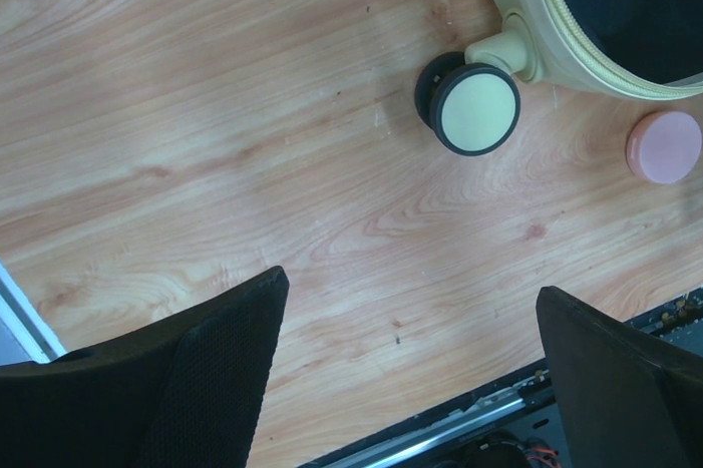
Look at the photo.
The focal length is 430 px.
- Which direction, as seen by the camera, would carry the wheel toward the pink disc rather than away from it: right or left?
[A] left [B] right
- B
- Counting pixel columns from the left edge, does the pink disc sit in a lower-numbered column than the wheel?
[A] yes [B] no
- B
